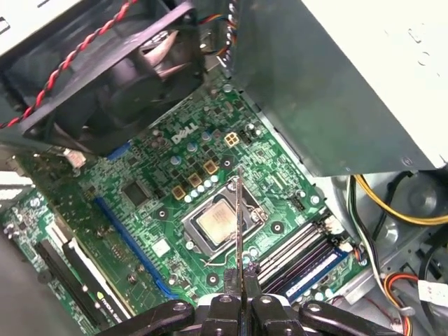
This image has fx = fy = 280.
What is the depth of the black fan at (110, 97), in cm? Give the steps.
True size: about 9.3 cm
Edge pixels: (52, 143), (198, 29)
Size in the image = sqrt((198 - 52)^2 + (143 - 29)^2) = 185 px
Distance = focal length * true size / size in the image = 280 * 9.3 / 185 = 14.1 cm
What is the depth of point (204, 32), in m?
0.217
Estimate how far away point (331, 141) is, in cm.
18.7
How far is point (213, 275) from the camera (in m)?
0.250
